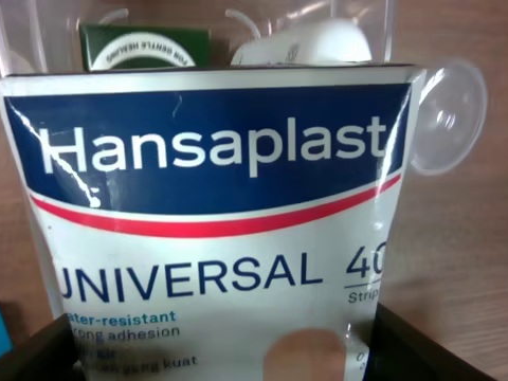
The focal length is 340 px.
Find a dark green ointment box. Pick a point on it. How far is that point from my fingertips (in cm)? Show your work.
Where the fingertips would meet: pixel (230, 312), depth ~ 9.5 cm
Dark green ointment box: pixel (119, 47), depth ~ 16.6 cm
Forward = object depth - fingertip depth = 16.6 - 9.5 = 7.1 cm
Right of the fingertips ~ -5.5 cm
Down from the fingertips ~ -10.4 cm
Total distance = sqrt(forward**2 + right**2 + down**2) = sqrt(7.1**2 + (-5.5)**2 + (-10.4)**2) = 13.7 cm
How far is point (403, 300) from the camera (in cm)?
31.2
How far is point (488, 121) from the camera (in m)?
0.276
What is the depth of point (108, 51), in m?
0.166
